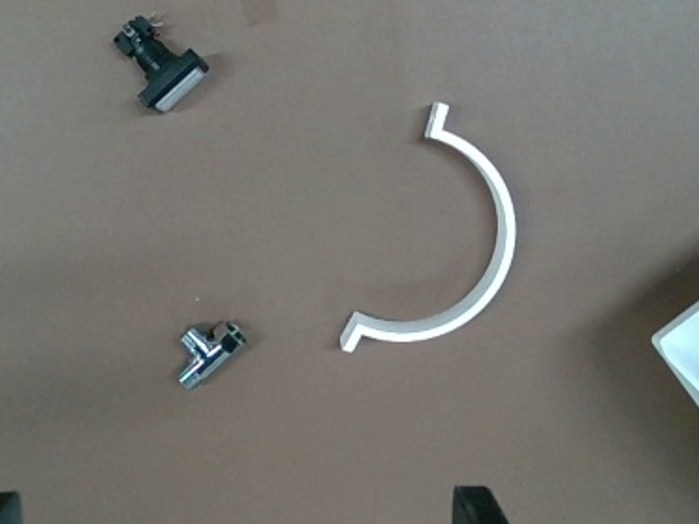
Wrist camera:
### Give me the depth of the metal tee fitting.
54.7 cm

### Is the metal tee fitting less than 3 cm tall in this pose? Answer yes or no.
yes

